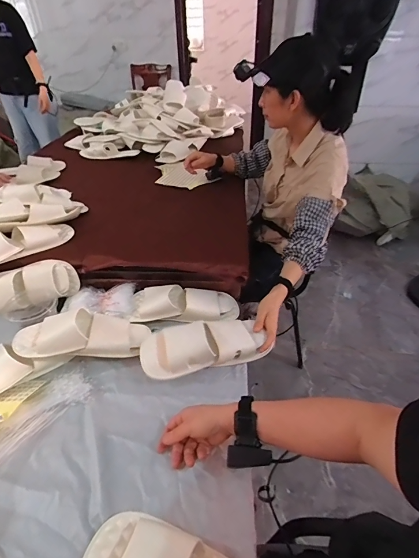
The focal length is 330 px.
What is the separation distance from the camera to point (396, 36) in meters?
2.166

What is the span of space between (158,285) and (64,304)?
24.2 cm

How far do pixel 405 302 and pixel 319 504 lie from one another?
3.895 ft

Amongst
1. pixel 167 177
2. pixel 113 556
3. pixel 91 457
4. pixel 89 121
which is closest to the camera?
pixel 113 556

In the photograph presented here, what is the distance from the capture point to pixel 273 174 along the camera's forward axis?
118.2cm

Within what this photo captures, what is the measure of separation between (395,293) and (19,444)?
75.37 inches

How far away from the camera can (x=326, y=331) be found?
67.77 inches

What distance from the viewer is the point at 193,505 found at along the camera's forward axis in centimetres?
50.5

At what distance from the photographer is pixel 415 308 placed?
1770 millimetres

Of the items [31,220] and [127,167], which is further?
[127,167]

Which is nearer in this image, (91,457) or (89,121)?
(91,457)

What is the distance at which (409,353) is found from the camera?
1.549 m

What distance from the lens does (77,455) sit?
56.6 cm

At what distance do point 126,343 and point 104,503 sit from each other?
29.2cm

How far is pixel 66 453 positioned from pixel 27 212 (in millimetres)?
639

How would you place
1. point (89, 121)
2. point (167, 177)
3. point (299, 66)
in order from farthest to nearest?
point (89, 121) > point (167, 177) > point (299, 66)

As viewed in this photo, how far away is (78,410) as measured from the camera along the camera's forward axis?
62.6 cm

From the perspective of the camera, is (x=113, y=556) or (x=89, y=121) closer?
(x=113, y=556)

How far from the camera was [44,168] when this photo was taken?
132.2 centimetres

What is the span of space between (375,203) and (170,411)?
2189mm

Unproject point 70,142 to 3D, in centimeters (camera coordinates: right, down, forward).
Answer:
(-70.1, -68.9, 165.1)

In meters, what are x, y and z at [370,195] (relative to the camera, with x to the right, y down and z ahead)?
(1.120, -0.583, 2.271)

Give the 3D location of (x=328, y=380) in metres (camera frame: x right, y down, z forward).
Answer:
(0.533, 0.455, 1.470)
